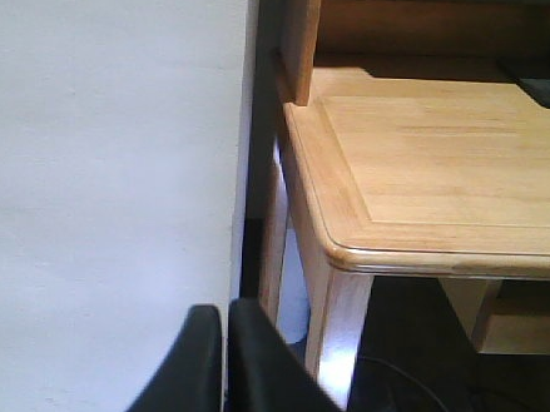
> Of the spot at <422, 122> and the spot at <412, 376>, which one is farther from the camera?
The spot at <412, 376>.
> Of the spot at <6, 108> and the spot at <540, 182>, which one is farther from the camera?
The spot at <6, 108>.
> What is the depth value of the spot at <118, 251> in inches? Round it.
33 in.
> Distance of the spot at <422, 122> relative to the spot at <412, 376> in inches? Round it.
26 in.
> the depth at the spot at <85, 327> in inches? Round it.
35 in.
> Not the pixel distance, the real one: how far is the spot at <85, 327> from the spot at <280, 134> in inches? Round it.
16 in.
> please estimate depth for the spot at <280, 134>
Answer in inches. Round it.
31 in.
